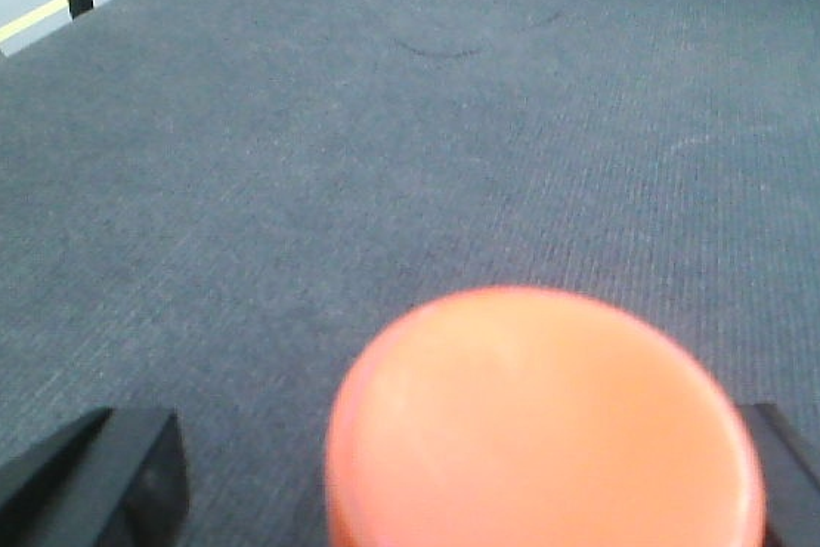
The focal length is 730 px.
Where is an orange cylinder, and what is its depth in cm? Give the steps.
Location: (540, 467)
Edge pixels: (327, 458), (755, 458)
Span in pixels = 755 - 327 = 428 px
Actual span ≈ 4.2 cm
Distance = focal length × actual span / span in pixels = 730 × 4.2 / 428 = 7.2 cm
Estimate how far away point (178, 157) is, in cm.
22.0
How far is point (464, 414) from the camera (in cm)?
7.7
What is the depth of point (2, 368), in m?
0.158
